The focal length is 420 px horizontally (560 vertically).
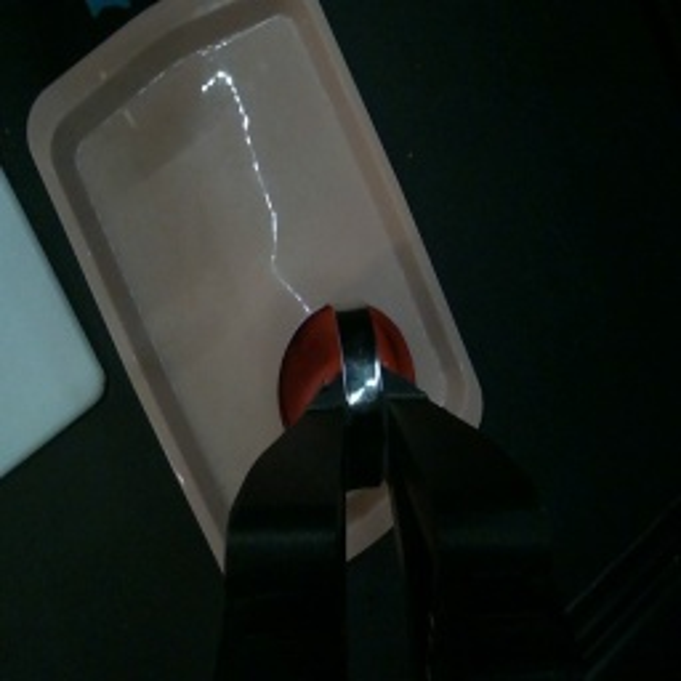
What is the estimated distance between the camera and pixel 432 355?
224 millimetres

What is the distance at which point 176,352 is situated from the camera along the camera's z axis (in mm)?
206

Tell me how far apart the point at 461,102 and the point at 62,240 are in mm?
214

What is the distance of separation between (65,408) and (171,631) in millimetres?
96

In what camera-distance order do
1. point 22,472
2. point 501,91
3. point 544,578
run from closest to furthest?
point 544,578 → point 22,472 → point 501,91

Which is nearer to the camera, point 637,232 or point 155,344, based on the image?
point 155,344

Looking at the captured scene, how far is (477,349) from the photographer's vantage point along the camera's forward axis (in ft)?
0.75

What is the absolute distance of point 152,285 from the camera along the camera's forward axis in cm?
20.5

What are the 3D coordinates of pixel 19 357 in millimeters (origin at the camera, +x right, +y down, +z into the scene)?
(-153, 7, 196)

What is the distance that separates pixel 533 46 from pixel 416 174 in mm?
93

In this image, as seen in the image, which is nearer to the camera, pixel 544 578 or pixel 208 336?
pixel 544 578

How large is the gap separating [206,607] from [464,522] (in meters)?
0.18

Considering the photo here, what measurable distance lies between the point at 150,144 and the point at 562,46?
0.23m

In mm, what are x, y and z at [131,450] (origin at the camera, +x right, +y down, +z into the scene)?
(-103, 41, 202)

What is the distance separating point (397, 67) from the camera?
0.744 feet

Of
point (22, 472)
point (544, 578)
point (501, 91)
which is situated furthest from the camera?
point (501, 91)

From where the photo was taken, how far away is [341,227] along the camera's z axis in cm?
21.9

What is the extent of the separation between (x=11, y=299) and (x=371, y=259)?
0.17 metres

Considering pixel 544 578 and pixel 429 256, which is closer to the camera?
pixel 544 578

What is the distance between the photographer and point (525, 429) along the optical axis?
0.757 ft

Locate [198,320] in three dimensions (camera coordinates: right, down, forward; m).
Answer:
(-0.072, -0.007, 0.208)

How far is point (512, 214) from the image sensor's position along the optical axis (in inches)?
9.19

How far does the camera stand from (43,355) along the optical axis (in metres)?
0.20
